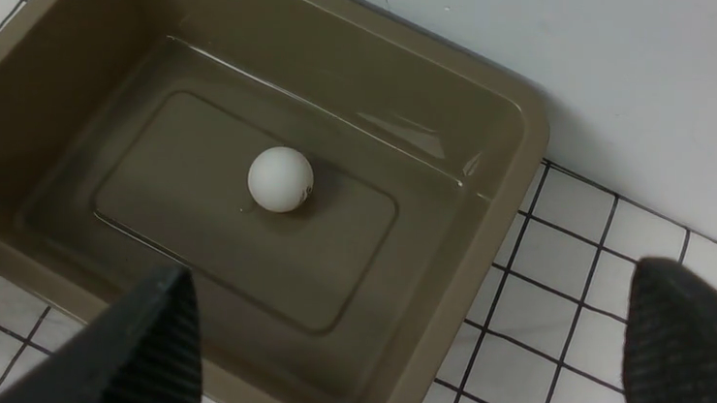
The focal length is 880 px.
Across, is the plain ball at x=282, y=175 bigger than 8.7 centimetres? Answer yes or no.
no
